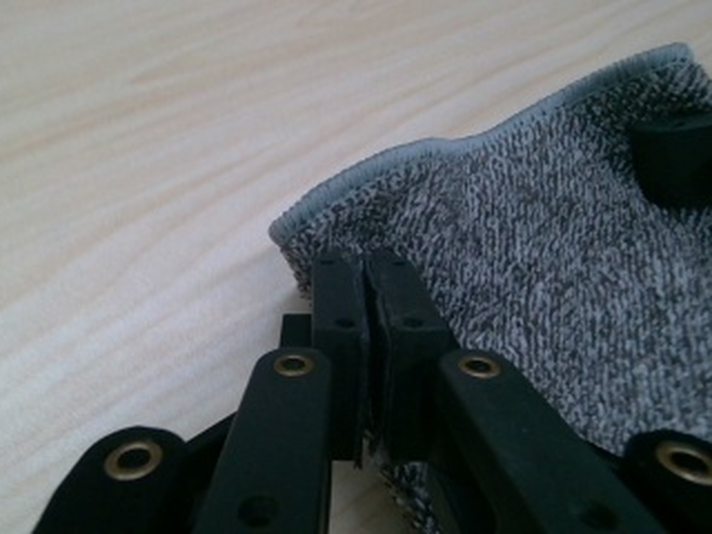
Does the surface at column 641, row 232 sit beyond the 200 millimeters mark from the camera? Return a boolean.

False

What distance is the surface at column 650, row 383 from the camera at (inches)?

The camera is separated from the surface at column 650, row 383 by 4.6 inches.

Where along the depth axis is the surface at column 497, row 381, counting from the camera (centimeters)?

Relative to the camera, the surface at column 497, row 381 sits at a depth of 7.0 centimeters.

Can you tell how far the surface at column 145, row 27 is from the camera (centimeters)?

The distance from the camera to the surface at column 145, row 27 is 19.2 centimeters.

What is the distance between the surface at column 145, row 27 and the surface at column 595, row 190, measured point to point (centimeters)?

Straight-line distance, the surface at column 145, row 27 to the surface at column 595, row 190: 17.9 centimeters.

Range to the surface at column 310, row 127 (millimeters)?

The range from the camera to the surface at column 310, row 127 is 172 millimeters.

